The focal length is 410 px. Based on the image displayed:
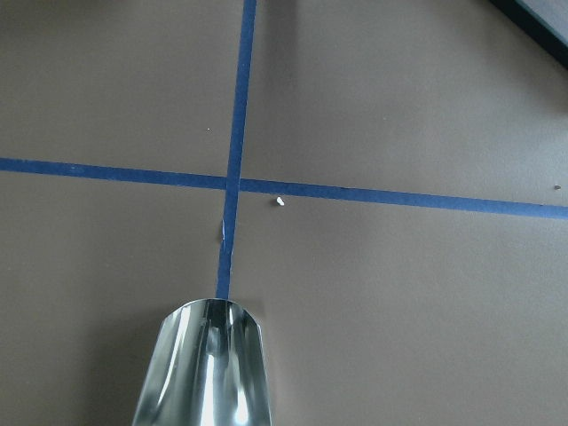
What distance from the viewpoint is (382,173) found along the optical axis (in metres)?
0.328

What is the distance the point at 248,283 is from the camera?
31.9 centimetres

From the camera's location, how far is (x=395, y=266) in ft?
1.066

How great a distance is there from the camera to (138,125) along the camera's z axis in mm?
321

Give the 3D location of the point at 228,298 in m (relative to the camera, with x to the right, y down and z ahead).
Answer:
(-0.044, 0.068, 0.319)

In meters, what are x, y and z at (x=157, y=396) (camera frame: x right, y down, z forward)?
(-0.090, 0.131, 0.291)

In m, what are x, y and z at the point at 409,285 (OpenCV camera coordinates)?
(0.098, 0.058, 0.325)

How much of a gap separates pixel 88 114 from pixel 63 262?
0.379 ft

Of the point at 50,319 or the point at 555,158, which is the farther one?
the point at 555,158

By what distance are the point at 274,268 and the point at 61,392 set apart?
0.611 ft

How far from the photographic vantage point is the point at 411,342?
1.059 feet

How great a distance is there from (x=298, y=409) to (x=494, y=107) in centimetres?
28.7

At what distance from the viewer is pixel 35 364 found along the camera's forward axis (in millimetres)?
310

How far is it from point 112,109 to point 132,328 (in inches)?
6.72

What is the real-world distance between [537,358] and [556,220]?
0.111 metres

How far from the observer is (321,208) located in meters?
0.324

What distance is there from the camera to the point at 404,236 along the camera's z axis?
0.326 meters

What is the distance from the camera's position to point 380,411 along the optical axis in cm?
31.9

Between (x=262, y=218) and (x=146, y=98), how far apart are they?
0.430 feet
